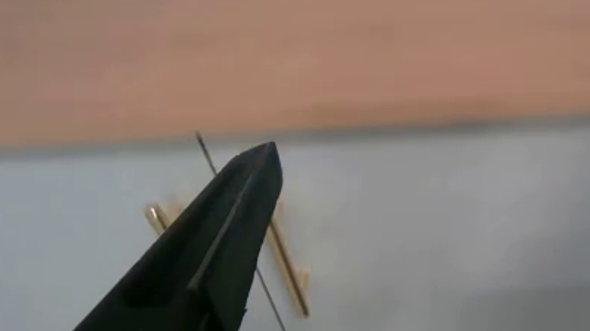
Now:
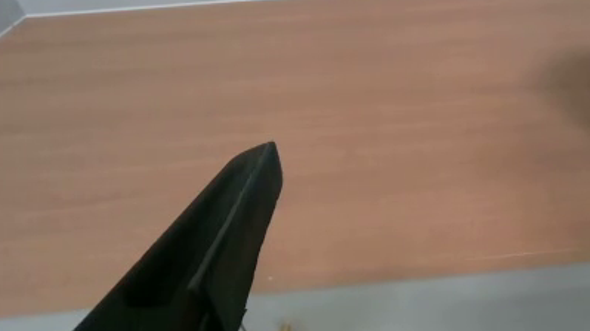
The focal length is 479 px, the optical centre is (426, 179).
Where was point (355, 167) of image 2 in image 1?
[366, 19]
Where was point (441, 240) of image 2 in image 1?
[468, 76]
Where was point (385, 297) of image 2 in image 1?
[396, 144]
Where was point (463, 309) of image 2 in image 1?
[492, 177]
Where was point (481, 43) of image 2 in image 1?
out of view
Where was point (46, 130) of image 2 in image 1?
out of view
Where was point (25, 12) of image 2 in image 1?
out of view
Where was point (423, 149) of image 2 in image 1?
[447, 6]
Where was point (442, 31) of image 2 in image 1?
out of view
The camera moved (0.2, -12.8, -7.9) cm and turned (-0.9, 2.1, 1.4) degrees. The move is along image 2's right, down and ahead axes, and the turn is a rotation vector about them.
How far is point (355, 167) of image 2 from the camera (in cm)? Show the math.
Match in image 1: (366, 19)
Lens distortion: small
Without the rotation = (366, 19) rotated by (0.9, -2.1, -1.4) degrees = (344, 11)
Parallax in y = 11 - 167 = -156 px
Pixels from centre = 11 - 179 = -168 px
Depth = (focal length · move down - pixels from centre · move ahead) / parallax = (479 · (-12.8) - (-168) · (-7.9)) / (-156) = (-6131.2 - 1327.2) / (-156) = -7458.4 / (-156) = 47.8 cm
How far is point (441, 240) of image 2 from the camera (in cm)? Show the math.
Match in image 1: (468, 76)
Lens distortion: small
Without the rotation = (468, 76) rotated by (0.9, -2.1, -1.4) degrees = (448, 68)
Parallax in y = 68 - 240 = -172 px
Pixels from centre = 68 - 179 = -111 px
Depth = (focal length · move down - pixels from centre · move ahead) / parallax = (479 · (-12.8) - (-111) · (-7.9)) / (-172) = (-6131.2 - 876.9) / (-172) = -7008.1 / (-172) = 40.7 cm
